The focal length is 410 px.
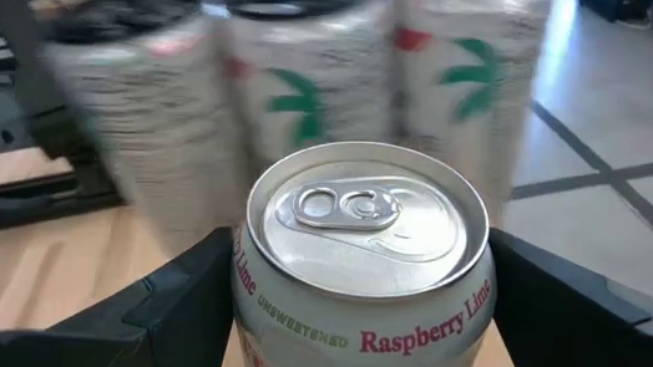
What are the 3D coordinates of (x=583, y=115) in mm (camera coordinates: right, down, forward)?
(1347, -358, 2091)

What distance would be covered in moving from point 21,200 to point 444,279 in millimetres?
621

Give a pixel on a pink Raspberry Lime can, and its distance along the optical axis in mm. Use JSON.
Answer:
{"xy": [365, 273], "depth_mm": 79}

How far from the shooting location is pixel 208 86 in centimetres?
13.7

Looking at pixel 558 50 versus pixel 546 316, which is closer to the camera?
pixel 546 316

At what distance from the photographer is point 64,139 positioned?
45.0 centimetres

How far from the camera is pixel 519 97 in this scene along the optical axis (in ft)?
0.470

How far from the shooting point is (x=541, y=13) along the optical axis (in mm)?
128

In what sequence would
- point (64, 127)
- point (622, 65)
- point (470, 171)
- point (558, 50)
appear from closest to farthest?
point (470, 171) → point (64, 127) → point (622, 65) → point (558, 50)

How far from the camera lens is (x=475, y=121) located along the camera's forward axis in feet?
0.474

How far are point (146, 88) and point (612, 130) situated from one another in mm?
2371

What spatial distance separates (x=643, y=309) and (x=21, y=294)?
55.0cm

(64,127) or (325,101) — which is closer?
(325,101)

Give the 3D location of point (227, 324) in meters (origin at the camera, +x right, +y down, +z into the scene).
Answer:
(-0.022, 0.032, 0.092)

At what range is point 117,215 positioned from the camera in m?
0.531

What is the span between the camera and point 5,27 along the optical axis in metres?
0.426

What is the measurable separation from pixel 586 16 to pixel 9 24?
380.0 cm

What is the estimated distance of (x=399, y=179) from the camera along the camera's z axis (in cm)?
9.8
